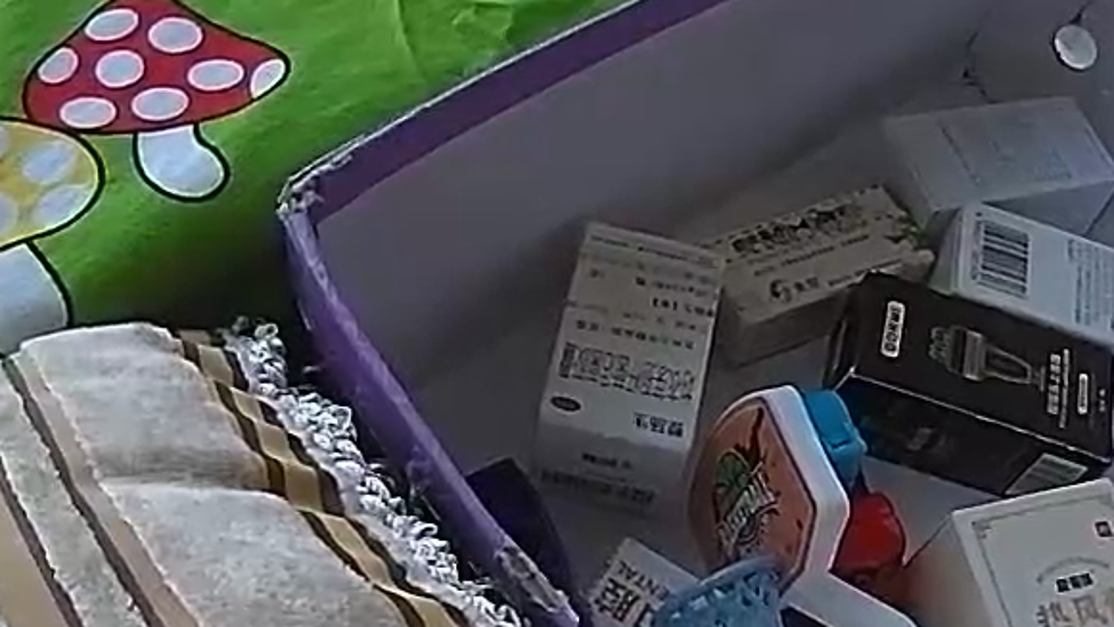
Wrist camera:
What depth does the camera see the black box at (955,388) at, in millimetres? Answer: Roughly 326 mm.
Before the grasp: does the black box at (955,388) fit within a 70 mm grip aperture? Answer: Yes.
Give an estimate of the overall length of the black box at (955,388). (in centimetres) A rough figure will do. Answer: Roughly 9 cm.
